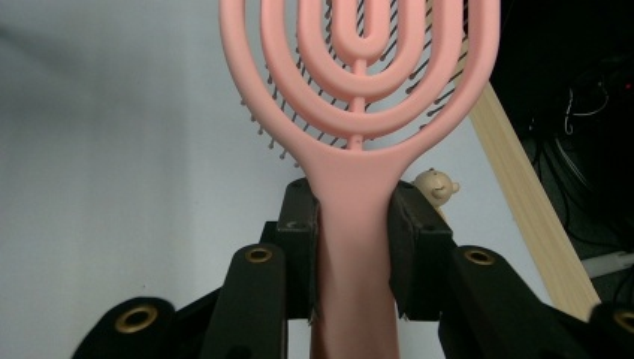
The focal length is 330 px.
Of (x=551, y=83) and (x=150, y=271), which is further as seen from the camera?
(x=551, y=83)

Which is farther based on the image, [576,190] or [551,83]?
[576,190]

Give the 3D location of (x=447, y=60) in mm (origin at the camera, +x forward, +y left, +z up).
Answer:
(88, -36, 32)

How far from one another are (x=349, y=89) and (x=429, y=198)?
15.7cm

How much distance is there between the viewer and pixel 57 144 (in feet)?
0.857

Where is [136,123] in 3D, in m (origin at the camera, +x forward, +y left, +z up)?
(0.287, 0.159, 0.050)

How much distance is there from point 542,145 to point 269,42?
176.2 centimetres

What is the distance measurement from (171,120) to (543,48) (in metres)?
1.305

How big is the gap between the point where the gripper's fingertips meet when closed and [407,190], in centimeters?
2.8

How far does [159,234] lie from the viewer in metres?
0.254

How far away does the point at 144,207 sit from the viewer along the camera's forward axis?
0.259 m

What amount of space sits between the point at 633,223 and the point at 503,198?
1.462 m

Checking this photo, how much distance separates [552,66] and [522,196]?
3.299 feet

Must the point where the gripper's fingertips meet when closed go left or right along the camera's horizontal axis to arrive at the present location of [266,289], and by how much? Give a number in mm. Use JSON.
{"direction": "left", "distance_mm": 18}

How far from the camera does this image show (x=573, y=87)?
4.204ft

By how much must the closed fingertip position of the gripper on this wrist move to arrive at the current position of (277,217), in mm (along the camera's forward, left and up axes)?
(172, 43, -27)

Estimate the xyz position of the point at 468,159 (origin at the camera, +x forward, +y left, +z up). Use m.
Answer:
(0.379, -0.178, 0.023)

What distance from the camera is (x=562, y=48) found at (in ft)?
3.553

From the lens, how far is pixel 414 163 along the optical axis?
0.354 meters

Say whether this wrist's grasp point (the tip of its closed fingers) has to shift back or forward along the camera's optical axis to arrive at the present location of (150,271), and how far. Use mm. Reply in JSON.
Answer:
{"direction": "forward", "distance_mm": 129}

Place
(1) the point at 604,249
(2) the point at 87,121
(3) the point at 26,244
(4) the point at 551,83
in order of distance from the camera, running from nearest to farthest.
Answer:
(3) the point at 26,244 → (2) the point at 87,121 → (4) the point at 551,83 → (1) the point at 604,249

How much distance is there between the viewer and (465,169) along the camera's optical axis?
0.371m

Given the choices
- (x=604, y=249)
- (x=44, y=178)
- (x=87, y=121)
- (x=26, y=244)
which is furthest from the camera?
(x=604, y=249)

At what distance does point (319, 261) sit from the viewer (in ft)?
0.280

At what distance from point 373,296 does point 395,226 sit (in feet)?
0.061

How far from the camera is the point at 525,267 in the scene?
0.336 meters

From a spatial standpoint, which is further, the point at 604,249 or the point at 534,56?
the point at 604,249
